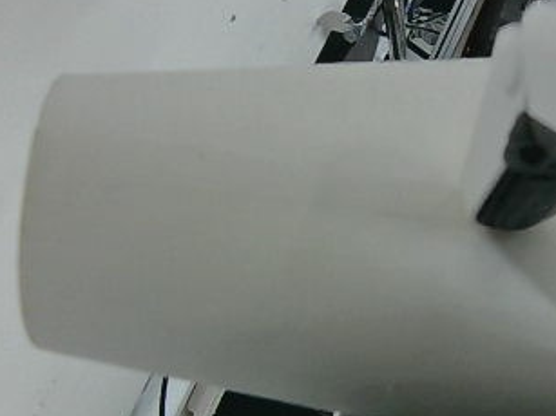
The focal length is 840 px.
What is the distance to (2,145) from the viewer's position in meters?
0.266

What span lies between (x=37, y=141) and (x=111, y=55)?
15.6 centimetres

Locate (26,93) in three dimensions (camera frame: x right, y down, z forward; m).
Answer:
(-0.075, -0.035, 0.267)

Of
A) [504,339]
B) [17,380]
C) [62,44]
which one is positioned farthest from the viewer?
[17,380]

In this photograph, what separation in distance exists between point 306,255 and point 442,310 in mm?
24

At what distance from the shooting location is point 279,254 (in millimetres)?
142

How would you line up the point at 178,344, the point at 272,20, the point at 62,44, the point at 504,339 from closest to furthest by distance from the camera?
the point at 504,339, the point at 178,344, the point at 62,44, the point at 272,20

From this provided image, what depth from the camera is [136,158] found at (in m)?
0.151

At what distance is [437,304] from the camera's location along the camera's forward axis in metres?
0.135

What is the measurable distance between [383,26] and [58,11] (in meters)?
0.454

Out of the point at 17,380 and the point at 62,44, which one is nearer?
the point at 62,44

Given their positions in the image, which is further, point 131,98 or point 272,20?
point 272,20

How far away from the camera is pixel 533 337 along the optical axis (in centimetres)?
13.3

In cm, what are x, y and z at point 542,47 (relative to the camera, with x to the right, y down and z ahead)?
(3.0, -1.9, 9.4)

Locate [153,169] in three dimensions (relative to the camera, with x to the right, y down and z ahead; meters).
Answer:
(-0.021, -0.007, 0.150)

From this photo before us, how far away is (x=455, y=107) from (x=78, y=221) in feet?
0.224

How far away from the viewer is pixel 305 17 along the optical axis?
1.687 feet

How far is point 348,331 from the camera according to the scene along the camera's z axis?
14.1cm

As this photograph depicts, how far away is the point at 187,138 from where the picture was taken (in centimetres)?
15.1

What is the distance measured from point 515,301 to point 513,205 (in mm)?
17

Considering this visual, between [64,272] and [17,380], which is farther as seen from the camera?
[17,380]

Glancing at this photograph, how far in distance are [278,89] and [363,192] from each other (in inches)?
1.11

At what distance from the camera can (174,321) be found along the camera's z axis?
151 mm
